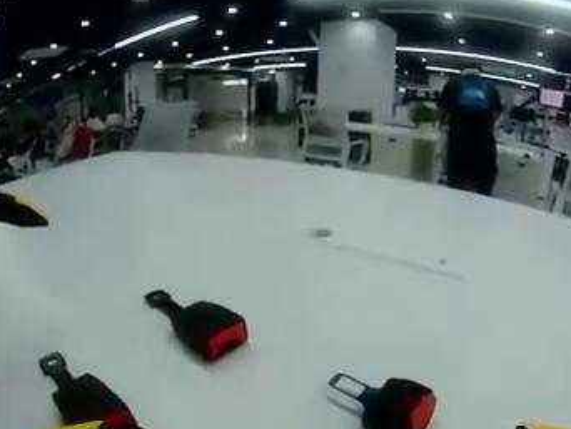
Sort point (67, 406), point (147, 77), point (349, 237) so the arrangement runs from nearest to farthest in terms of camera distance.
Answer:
point (67, 406)
point (349, 237)
point (147, 77)

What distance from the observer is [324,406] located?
0.854 feet

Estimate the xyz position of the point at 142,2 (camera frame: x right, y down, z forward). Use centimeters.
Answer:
(-224.4, -349.2, 460.0)

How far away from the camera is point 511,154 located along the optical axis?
8.576ft

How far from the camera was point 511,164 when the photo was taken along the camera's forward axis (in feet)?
8.570

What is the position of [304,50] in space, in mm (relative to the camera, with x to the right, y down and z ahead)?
(300, -2840, 5646)

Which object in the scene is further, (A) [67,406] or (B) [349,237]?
(B) [349,237]

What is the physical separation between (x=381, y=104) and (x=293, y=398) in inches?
207.85

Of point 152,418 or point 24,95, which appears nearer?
point 152,418

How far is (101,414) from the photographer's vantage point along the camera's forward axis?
0.204 meters

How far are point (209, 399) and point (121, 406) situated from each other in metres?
0.080

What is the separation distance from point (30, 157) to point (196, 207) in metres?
5.041

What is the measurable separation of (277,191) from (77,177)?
3.210ft

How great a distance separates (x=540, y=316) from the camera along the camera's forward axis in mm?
373

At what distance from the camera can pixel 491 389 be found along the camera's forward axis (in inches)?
10.30

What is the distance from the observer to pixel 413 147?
119.96 inches

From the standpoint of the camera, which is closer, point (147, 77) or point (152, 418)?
point (152, 418)

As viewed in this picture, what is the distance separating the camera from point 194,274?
49.1 centimetres

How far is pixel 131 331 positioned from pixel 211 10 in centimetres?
600.3

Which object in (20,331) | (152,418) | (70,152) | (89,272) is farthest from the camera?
(70,152)

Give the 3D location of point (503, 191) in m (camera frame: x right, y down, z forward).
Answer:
(1.871, -0.278, 2.666)

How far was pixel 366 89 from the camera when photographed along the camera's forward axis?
5.019 metres

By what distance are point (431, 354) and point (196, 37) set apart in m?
6.764
